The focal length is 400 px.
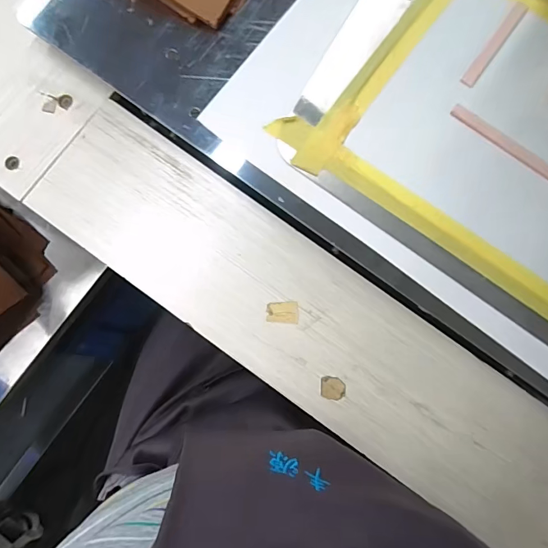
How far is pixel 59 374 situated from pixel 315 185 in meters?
1.106

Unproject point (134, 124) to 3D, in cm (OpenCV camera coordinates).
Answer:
(-11.8, -12.7, 33.8)

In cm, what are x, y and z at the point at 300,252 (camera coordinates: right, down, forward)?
(2.2, -1.7, 32.1)

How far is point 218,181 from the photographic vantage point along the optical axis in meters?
0.331

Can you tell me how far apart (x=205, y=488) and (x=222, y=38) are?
0.328m

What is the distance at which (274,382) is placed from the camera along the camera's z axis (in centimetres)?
31.0

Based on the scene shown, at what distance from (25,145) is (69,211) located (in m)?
0.072

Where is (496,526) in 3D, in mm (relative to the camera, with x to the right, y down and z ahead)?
(168, 190, 298)

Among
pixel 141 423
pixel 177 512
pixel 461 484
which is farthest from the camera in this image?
pixel 141 423

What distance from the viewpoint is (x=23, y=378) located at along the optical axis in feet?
1.802

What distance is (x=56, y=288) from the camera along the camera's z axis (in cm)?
55.9

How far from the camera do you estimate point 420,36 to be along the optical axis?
0.325m

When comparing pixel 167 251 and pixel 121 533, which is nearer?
pixel 121 533

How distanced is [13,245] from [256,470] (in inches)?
20.24

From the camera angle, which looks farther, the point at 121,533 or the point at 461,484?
the point at 461,484

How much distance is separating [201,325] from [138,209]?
4.25 inches

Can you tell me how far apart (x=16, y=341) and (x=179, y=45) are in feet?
1.480

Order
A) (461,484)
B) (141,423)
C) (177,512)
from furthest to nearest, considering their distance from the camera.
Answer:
1. (141,423)
2. (461,484)
3. (177,512)

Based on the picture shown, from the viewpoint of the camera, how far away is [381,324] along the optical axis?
31.7cm

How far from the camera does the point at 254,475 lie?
209 mm

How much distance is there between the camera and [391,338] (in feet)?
1.037

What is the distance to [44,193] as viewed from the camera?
329 millimetres
